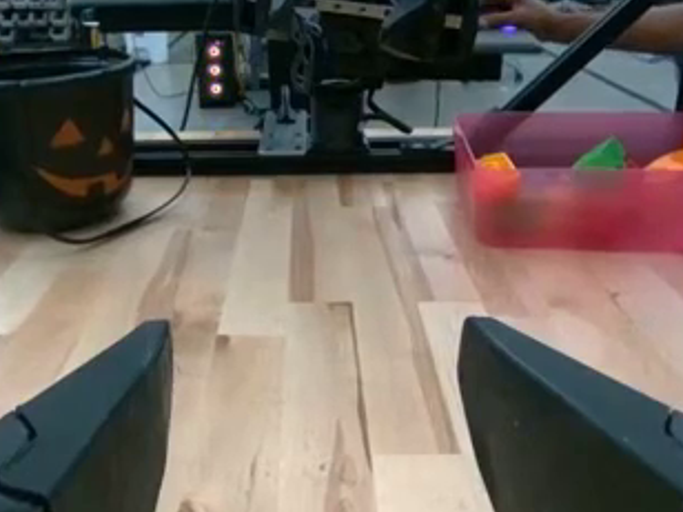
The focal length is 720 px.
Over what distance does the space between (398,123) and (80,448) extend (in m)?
0.76

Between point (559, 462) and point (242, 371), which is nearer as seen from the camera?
point (559, 462)

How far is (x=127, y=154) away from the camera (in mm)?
615

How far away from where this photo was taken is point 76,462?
6.3 cm

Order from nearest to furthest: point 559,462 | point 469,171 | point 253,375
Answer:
point 559,462 → point 253,375 → point 469,171

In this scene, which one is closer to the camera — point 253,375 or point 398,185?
point 253,375

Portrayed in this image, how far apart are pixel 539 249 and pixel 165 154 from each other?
0.39 m

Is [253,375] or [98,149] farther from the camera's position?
[98,149]

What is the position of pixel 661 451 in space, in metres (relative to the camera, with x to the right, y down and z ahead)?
(0.029, 0.018, 0.071)

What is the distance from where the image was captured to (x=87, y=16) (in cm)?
120.3

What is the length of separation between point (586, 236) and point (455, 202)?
0.13 meters

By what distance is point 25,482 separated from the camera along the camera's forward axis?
0.192 ft

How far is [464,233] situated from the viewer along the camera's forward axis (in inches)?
23.99

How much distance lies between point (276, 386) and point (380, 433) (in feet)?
0.22

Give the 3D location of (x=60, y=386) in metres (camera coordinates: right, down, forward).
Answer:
(-0.032, 0.015, 0.078)

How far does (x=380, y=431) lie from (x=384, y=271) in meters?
0.19

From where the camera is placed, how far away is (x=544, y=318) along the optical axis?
1.586ft

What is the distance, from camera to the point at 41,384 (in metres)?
0.40

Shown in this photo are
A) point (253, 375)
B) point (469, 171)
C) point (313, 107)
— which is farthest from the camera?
point (313, 107)

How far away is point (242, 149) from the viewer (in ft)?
2.52

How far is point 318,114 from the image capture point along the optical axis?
0.74 meters

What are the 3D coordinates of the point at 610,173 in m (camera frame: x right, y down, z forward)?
(0.196, -0.061, 0.551)

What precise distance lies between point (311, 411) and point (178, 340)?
10.9 centimetres
